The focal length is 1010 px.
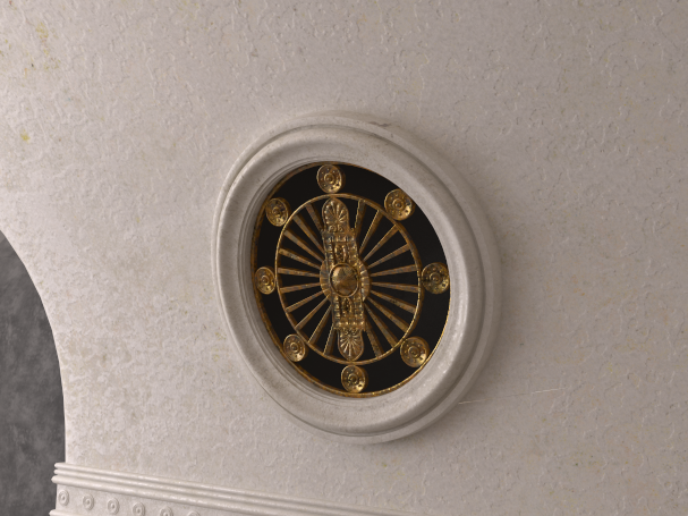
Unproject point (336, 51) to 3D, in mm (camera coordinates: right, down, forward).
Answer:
(-30, -701, 3489)

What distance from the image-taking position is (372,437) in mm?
3700

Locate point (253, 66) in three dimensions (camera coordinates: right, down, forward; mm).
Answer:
(-330, -691, 3679)

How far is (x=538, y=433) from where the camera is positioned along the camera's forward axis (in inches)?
135

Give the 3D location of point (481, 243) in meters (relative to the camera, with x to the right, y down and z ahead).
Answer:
(0.46, -0.05, 3.40)

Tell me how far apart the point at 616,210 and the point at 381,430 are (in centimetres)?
115

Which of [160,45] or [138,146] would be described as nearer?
[160,45]

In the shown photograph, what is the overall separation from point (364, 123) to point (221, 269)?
889mm

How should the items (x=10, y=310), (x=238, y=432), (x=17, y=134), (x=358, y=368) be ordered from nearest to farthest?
1. (x=358, y=368)
2. (x=238, y=432)
3. (x=17, y=134)
4. (x=10, y=310)

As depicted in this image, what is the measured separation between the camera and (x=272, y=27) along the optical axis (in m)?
3.56

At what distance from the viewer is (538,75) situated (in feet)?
10.4

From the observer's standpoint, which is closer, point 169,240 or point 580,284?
point 580,284

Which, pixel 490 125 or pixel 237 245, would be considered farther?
pixel 237 245

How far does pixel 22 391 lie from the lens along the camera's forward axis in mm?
7812

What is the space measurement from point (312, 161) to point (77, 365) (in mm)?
1716

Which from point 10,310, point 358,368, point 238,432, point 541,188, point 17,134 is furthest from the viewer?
point 10,310

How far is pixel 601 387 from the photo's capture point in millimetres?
3313

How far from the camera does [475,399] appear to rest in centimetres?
355

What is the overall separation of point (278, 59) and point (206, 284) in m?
1.03

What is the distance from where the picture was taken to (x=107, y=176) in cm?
428

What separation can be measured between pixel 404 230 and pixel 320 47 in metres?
0.70

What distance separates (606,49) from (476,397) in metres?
1.24

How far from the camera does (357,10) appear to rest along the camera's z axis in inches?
133
